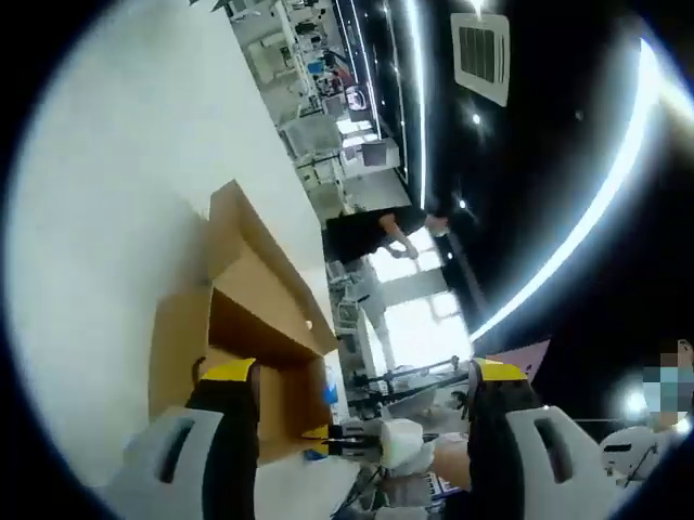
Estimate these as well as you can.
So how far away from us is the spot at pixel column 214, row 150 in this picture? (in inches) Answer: 12.5
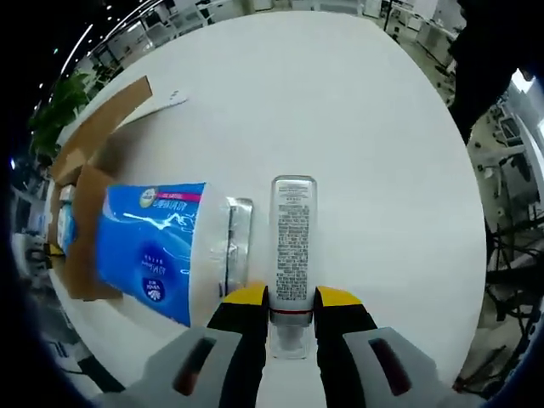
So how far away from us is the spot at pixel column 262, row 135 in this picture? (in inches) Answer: 7.2
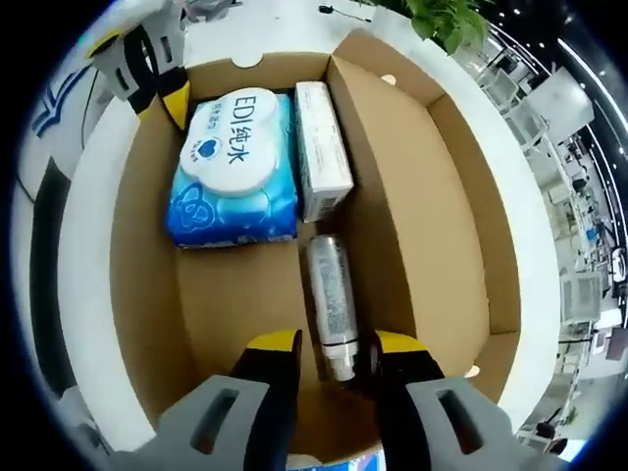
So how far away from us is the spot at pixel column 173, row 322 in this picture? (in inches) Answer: 4.5
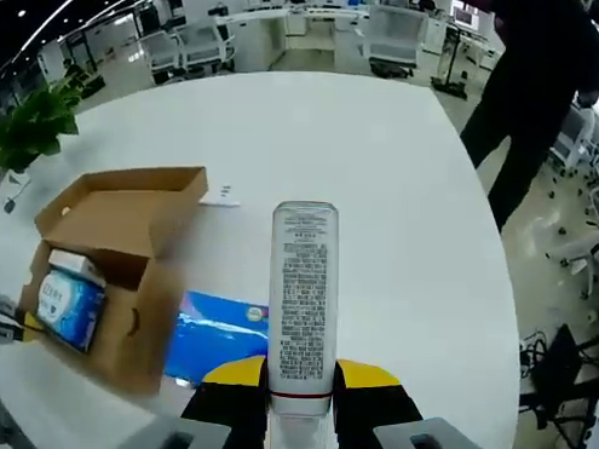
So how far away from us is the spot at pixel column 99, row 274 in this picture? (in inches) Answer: 11.8
